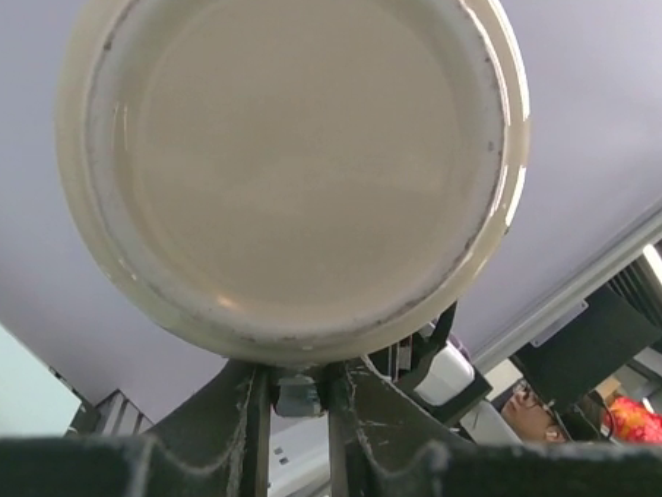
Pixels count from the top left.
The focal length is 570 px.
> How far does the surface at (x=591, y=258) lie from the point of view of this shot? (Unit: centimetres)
87.5 centimeters
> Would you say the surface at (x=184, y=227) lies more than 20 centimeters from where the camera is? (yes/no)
no
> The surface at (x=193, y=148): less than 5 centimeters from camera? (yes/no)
no
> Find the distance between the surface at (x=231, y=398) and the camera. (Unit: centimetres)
9.3 centimeters
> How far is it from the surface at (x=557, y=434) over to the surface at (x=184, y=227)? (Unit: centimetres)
101.9 centimeters
